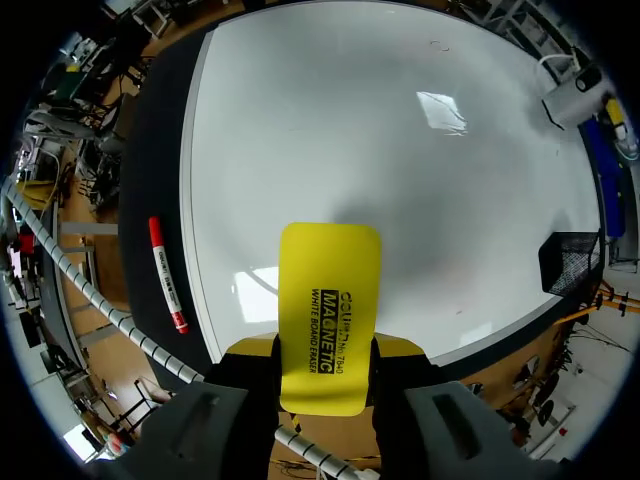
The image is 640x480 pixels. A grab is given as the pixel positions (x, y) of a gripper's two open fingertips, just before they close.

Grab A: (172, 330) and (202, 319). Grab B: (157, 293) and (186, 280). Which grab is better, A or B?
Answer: B

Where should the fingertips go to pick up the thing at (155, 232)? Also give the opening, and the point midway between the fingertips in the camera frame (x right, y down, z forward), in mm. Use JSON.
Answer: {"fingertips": [[155, 281], [180, 266]], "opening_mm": 55, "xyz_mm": [-187, 35, 197]}

